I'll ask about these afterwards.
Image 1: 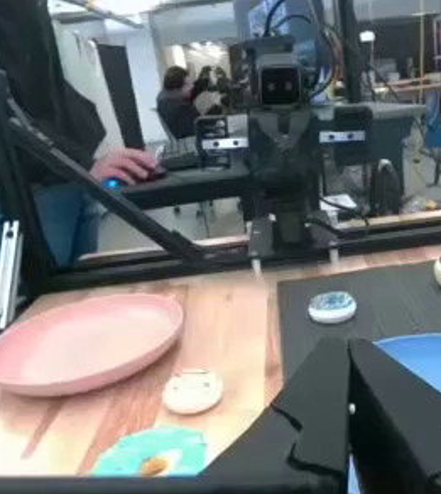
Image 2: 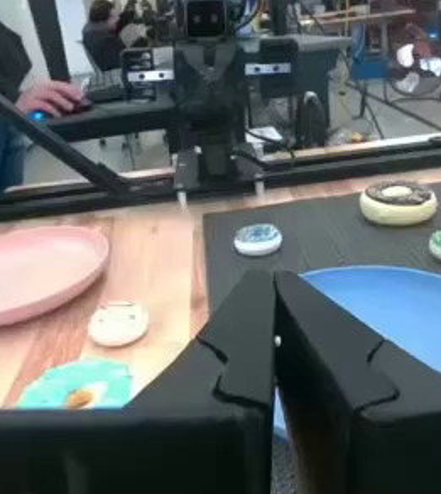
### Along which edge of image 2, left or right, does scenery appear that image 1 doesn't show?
right

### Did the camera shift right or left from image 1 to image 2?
right

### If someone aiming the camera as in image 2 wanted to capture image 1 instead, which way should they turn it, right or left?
left

